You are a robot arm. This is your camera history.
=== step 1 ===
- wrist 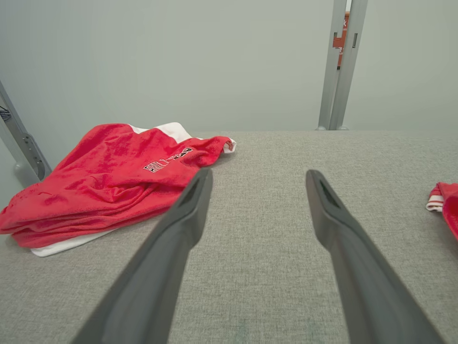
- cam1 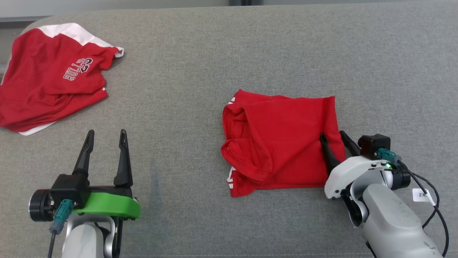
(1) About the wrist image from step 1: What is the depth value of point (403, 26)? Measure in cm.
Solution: It's 52.0 centimeters away.
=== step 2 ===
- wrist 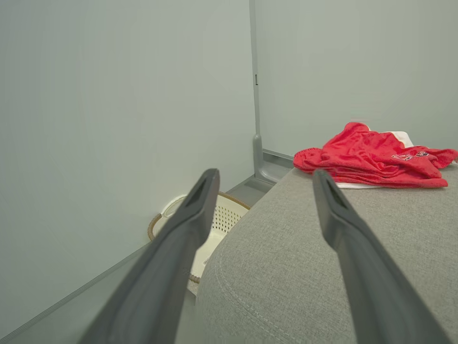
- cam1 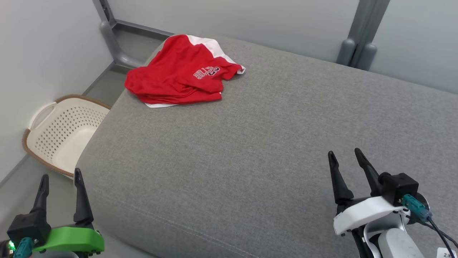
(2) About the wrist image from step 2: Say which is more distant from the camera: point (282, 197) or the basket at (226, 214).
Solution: That's the basket at (226, 214).
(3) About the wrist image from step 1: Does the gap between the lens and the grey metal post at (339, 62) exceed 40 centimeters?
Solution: Yes
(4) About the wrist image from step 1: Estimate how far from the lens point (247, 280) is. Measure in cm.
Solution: Maybe 19.0 centimeters.
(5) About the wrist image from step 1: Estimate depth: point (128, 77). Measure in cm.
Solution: Roughly 68.0 centimeters.
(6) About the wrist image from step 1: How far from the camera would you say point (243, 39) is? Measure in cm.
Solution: Maybe 59.0 centimeters.
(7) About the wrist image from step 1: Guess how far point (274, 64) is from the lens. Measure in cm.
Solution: It's roughly 61.6 centimeters from the lens.
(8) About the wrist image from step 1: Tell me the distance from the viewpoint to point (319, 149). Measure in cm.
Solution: 34.0 centimeters or so.
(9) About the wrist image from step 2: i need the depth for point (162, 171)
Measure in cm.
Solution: Estimated at 64.8 centimeters.
